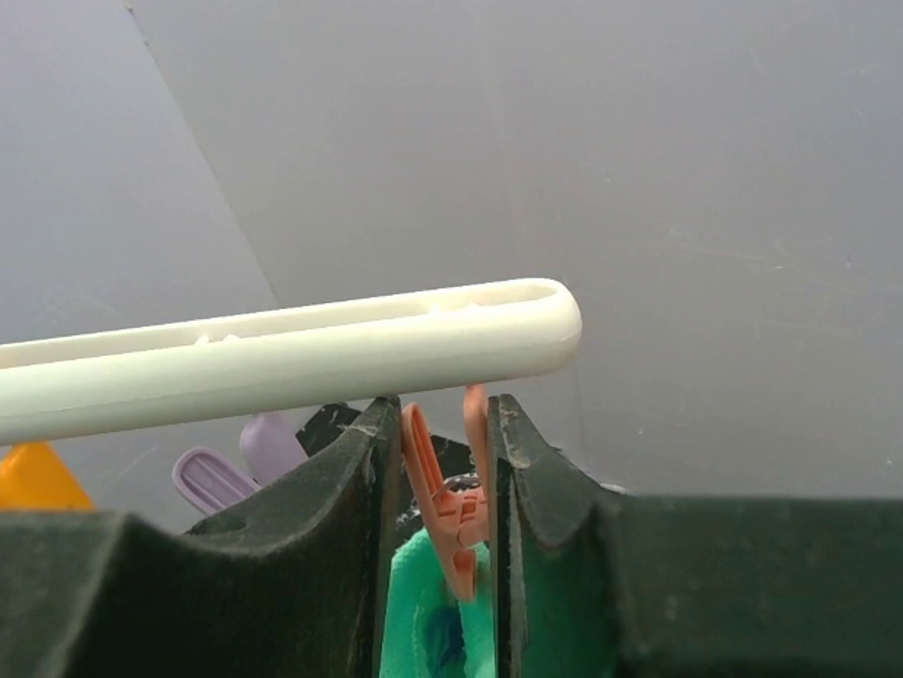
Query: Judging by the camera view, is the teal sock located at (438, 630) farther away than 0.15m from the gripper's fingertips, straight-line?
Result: no
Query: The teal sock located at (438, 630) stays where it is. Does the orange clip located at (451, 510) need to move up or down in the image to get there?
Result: down
